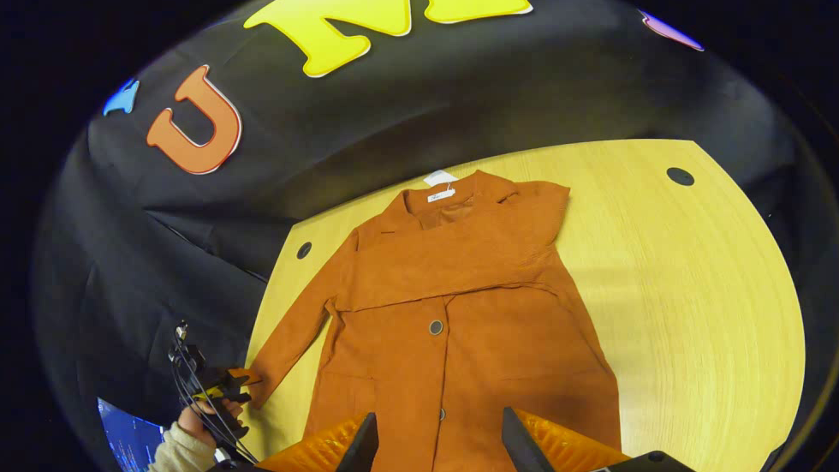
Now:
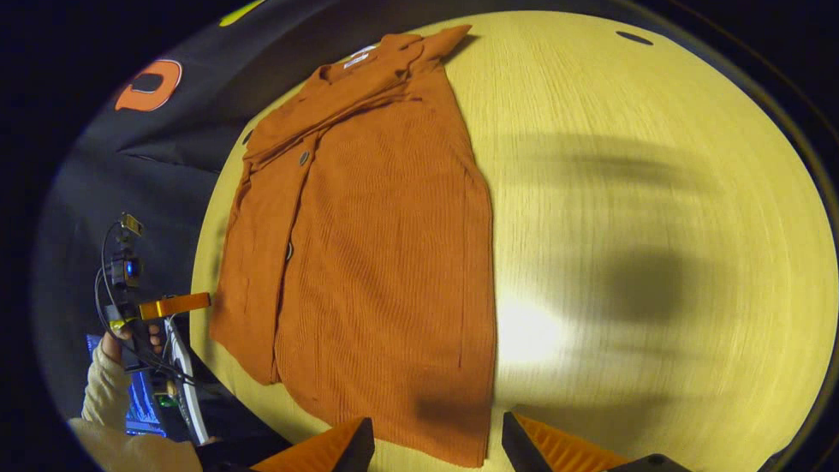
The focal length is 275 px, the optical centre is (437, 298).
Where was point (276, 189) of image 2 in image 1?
[402, 347]
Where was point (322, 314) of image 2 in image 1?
[494, 465]
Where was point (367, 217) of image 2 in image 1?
[531, 397]
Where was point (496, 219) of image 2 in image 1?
[620, 398]
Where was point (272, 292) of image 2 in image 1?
[425, 446]
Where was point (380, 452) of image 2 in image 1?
out of view
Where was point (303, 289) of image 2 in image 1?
[468, 447]
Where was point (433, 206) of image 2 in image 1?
[584, 392]
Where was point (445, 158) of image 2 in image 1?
[588, 357]
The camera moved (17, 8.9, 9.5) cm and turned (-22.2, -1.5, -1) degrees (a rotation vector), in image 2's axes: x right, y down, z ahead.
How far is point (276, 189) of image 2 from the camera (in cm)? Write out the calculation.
Match in image 1: (402, 347)
Lens distortion: too large to triangulate
Depth ≈ 28.9 cm
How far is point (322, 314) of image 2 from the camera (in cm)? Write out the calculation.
Match in image 1: (494, 465)
Lens distortion: too large to triangulate
Depth ≈ 22.5 cm
